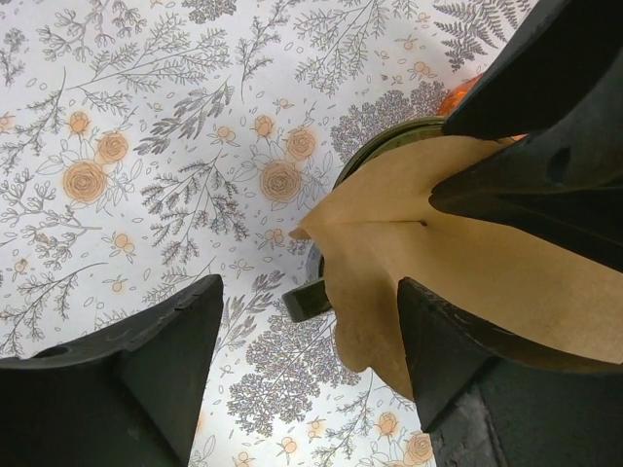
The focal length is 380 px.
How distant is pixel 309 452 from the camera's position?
13.75 inches

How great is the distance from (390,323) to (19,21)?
441 millimetres

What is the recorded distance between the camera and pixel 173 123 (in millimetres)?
358

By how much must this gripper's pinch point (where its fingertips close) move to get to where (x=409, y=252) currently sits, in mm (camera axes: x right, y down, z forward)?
(40, -13, 1)

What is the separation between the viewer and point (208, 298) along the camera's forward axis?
5.09 inches

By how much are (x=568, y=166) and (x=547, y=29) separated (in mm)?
49

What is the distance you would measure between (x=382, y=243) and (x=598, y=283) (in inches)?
3.34

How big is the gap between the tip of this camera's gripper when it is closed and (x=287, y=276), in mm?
209

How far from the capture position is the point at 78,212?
34.9 centimetres

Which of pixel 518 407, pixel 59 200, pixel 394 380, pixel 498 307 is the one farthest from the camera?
pixel 59 200

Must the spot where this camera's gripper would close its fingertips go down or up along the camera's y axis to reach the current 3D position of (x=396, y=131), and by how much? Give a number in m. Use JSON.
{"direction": "up", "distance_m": 0.059}

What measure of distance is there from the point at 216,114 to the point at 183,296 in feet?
0.93

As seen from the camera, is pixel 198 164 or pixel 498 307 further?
pixel 198 164

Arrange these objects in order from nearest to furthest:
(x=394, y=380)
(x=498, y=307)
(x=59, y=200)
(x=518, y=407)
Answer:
(x=518, y=407) → (x=394, y=380) → (x=498, y=307) → (x=59, y=200)

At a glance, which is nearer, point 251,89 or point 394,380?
point 394,380

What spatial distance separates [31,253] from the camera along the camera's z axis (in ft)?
1.13

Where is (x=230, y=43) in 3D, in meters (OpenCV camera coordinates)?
(-0.080, -0.188, 0.364)

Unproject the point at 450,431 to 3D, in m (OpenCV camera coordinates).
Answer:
(0.034, 0.048, 0.093)

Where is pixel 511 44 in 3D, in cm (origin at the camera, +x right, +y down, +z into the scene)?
(6.1, -5.9, 11.5)

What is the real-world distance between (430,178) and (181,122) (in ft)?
0.94

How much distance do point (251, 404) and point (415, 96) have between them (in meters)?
0.33

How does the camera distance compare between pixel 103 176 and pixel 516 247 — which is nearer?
pixel 516 247

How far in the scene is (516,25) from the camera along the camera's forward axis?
381 mm

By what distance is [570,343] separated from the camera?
0.475 ft

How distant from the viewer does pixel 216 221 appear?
35.5cm

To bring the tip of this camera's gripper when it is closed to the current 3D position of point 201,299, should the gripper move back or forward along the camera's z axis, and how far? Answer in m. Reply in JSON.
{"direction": "back", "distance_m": 0.028}

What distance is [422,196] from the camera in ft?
0.48
